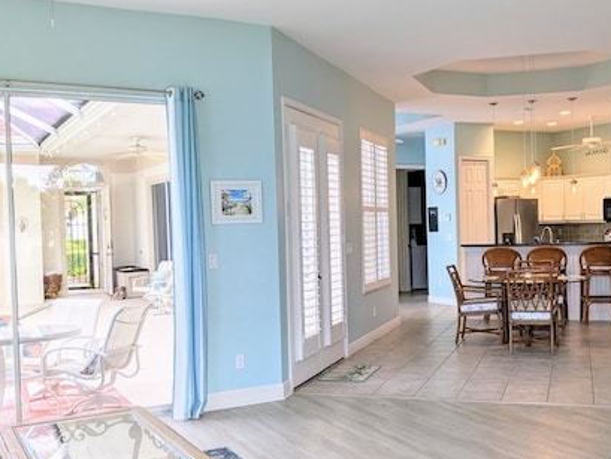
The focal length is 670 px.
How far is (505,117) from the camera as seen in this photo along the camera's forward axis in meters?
10.4

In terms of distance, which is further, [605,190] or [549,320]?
[605,190]

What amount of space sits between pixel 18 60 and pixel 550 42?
13.9 ft

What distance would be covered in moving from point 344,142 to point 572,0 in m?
2.85

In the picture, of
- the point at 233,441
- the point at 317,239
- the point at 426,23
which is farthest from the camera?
the point at 317,239

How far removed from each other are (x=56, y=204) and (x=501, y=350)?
14.6ft

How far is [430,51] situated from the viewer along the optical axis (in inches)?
239

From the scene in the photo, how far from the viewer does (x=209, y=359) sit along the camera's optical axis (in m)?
5.15

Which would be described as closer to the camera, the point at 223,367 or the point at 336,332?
the point at 223,367

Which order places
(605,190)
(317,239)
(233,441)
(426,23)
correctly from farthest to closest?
(605,190)
(317,239)
(426,23)
(233,441)

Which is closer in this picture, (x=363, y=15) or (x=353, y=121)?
(x=363, y=15)

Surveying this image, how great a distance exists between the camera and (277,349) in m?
5.38

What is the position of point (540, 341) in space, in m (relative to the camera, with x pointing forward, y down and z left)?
(7.11, 1.23, -2.57)

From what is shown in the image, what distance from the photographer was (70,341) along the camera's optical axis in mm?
5078

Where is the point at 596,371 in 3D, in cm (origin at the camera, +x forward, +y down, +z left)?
(568, 125, -257)

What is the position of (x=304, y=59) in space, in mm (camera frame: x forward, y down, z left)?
(5964, -1508, 6)

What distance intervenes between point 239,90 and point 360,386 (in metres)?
2.62

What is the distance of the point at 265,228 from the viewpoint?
5.33m

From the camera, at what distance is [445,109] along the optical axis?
9.55 meters

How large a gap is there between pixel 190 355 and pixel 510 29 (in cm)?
359

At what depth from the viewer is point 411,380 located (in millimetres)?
5734

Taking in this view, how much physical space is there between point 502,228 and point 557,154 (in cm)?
247

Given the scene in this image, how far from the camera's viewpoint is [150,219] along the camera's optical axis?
17.2ft
